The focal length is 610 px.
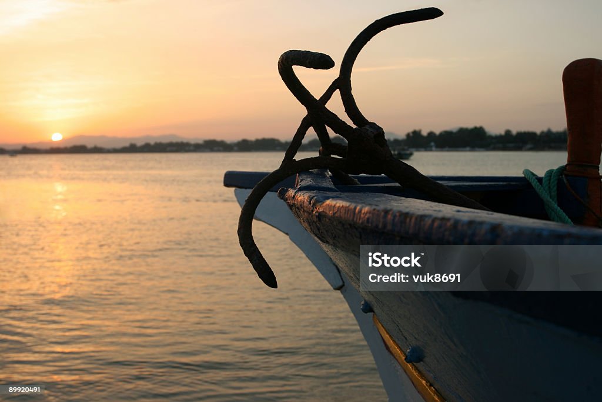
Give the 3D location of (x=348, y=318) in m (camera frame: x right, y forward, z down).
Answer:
(0.61, 7.94, 1.52)

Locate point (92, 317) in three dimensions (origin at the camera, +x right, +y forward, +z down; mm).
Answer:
(-2647, 7762, 1478)

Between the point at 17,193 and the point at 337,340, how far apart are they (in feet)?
113

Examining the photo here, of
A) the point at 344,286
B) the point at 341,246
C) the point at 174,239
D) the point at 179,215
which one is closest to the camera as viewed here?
the point at 341,246

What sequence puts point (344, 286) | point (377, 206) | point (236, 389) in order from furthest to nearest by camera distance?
point (236, 389), point (344, 286), point (377, 206)

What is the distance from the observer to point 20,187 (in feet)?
143

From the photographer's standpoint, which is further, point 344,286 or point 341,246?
point 344,286

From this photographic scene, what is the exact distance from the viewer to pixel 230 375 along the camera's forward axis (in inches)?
228

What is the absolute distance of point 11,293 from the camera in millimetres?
9250

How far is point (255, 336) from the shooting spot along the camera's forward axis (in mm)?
7090

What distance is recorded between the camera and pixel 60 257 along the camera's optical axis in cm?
1318

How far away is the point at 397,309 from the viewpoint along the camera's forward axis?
134 cm

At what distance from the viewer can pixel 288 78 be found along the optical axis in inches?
65.6

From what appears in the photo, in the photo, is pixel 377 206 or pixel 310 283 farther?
pixel 310 283

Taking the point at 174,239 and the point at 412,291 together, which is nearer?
the point at 412,291

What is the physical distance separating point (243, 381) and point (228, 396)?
0.33m

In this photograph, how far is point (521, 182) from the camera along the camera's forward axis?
126 inches

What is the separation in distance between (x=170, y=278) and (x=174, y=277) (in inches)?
3.2

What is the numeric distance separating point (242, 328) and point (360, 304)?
442 centimetres

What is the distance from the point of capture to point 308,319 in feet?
25.8

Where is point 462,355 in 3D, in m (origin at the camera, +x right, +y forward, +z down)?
(0.30, 1.13, 0.28)

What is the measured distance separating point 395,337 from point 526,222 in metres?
1.24

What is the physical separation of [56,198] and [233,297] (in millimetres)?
26412
